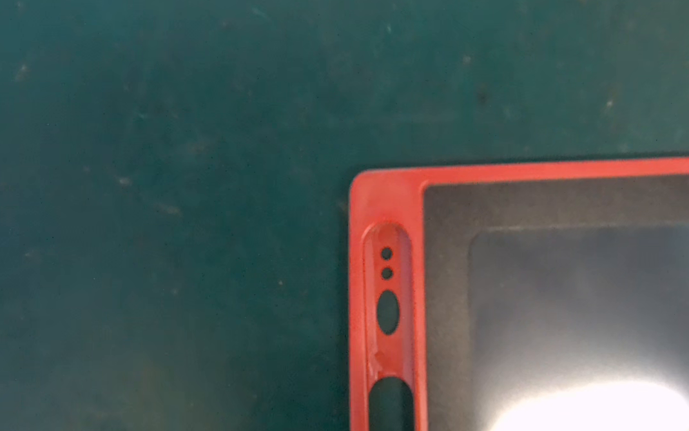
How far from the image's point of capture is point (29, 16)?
3.87 inches

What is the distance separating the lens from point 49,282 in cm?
9.6

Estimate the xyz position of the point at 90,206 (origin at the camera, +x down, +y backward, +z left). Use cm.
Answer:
(-0.1, -9.6, 5.5)

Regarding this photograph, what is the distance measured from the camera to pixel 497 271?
8.6 cm

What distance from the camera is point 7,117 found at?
0.098m

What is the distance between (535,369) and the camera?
0.084m

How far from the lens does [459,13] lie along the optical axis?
9.3 cm

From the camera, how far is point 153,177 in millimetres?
96

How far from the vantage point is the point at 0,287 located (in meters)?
0.097

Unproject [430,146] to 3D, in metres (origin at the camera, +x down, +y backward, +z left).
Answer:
(-0.013, -0.092, -0.018)

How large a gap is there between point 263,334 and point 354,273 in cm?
2.3

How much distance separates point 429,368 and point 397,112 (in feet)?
0.164

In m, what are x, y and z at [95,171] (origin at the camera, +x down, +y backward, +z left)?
(-0.008, -0.097, 0.054)

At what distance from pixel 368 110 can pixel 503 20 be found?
0.033 meters

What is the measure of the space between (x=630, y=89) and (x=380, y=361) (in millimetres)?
75

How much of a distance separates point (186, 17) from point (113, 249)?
1.92 inches

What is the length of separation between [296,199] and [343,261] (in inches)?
0.63

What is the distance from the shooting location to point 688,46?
0.090 m
